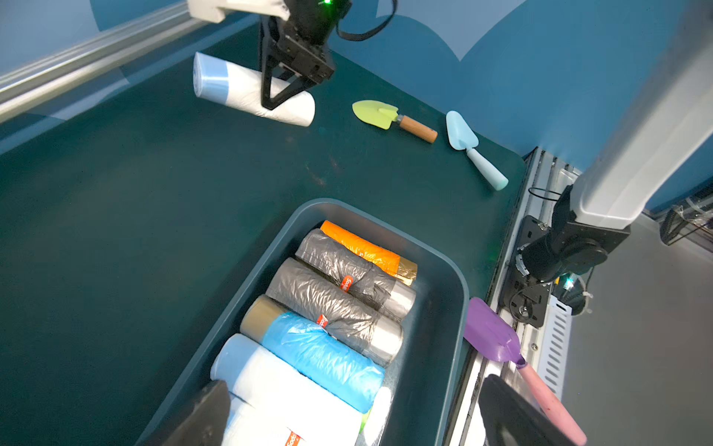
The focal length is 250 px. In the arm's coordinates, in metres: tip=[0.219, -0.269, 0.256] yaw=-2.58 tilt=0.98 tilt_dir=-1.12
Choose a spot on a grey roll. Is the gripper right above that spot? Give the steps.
Grey roll: at (377, 288)
Where the gripper would land: (324, 386)
Gap right in the image: about 0.056 m
Gap up in the image: about 0.091 m
Image right, in the arm's axes = (cos(yaw), sin(yaw)) = (cos(-2.58), sin(-2.58)) = (-0.846, -0.533)
Image up, in the arm's axes = (-sin(yaw), cos(yaw)) = (0.533, -0.846)
Move = gap right * image right + gap up * image up = 0.056 * (-0.846, -0.533) + 0.091 * (0.533, -0.846) = (0.001, -0.107) m
Goal = tip + move = (0.219, -0.269) + (0.001, -0.107) = (0.220, -0.376) m
Distance to move = sqrt(0.001^2 + (-0.107)^2) = 0.107 m
Lined up (within 0.02 m)? 0.107 >= 0.02, so no
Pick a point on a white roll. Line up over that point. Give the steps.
White roll: at (263, 380)
Where the gripper would land: (324, 386)
Gap right in the image: about -0.056 m
Gap up in the image: about 0.005 m
Image right, in the arm's axes = (cos(yaw), sin(yaw)) = (cos(-2.58), sin(-2.58)) = (-0.846, -0.533)
Image up, in the arm's axes = (-sin(yaw), cos(yaw)) = (0.533, -0.846)
Move = gap right * image right + gap up * image up = -0.056 * (-0.846, -0.533) + 0.005 * (0.533, -0.846) = (0.050, 0.026) m
Goal = tip + move = (0.219, -0.269) + (0.050, 0.026) = (0.269, -0.243) m
Distance to move = sqrt(0.050^2 + 0.026^2) = 0.056 m
Lined up already (within 0.02 m)? 0.056 >= 0.02, so no
